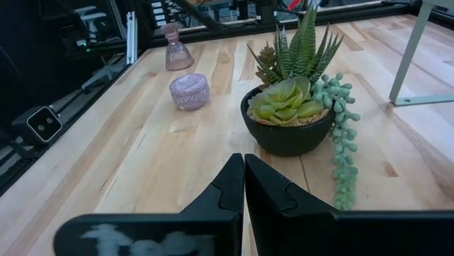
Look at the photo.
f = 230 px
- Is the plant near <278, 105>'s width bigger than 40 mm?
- yep
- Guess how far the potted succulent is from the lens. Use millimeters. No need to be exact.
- 220 mm
